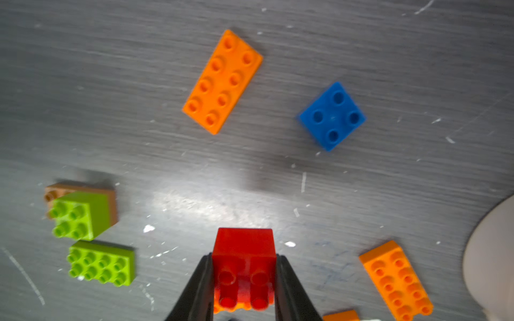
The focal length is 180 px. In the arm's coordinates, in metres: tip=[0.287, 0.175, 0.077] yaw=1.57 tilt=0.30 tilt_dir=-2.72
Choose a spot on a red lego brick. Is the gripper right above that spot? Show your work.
Red lego brick: pixel (243, 244)
Where the gripper would land: (251, 263)
Gap right in the image ≈ -0.004 m
Gap up in the image ≈ 0.011 m
Image right, in the arm's axes = (cos(yaw), sin(yaw)) = (cos(1.57), sin(1.57)) = (0.001, 1.000)
Image up, in the arm's axes = (-sin(yaw), cos(yaw)) = (-1.000, 0.001)
Move = gap right × image right + gap up × image up = -0.004 × (0.001, 1.000) + 0.011 × (-1.000, 0.001) = (-0.011, -0.004) m
Target = tip + move = (0.287, 0.175) + (-0.011, -0.004) = (0.276, 0.171) m
Distance to move = √((-0.011)² + (-0.004)²) = 0.012 m
Lined up (within 0.02 m)? 0.012 < 0.02, so yes
